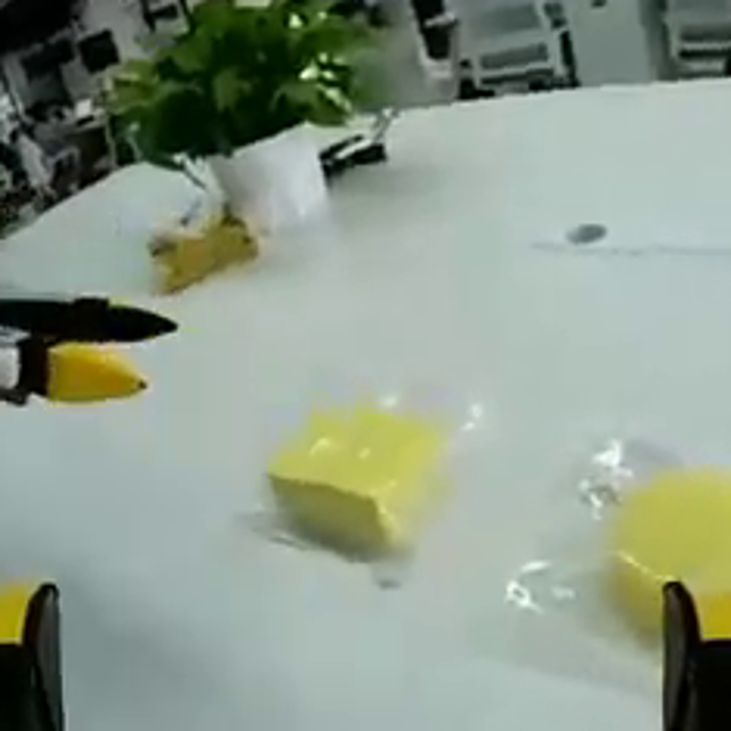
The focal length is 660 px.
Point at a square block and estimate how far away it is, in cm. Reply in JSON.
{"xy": [356, 477], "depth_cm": 35.1}
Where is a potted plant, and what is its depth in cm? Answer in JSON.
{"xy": [244, 79], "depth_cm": 75.5}
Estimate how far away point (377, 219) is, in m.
0.815
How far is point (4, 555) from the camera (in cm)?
43.8
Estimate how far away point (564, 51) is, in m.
3.027
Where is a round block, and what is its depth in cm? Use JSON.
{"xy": [689, 536], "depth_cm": 24.3}
